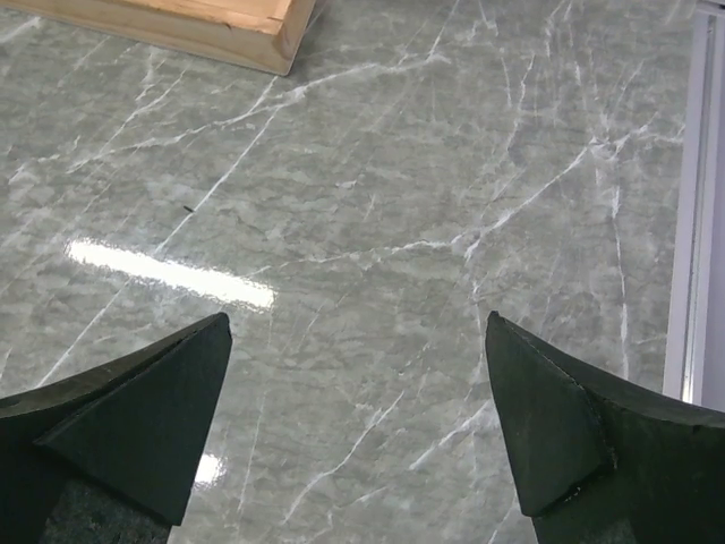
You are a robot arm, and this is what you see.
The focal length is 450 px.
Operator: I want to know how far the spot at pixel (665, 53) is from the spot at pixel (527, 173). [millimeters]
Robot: About 206 mm
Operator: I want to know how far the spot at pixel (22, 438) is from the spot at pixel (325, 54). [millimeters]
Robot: About 431 mm
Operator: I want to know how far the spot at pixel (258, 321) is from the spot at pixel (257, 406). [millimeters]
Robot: About 67 mm
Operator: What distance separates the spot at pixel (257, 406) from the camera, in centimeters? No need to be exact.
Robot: About 35 cm
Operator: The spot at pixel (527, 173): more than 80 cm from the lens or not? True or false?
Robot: False
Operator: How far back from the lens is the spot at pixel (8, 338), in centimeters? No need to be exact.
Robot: About 35 cm
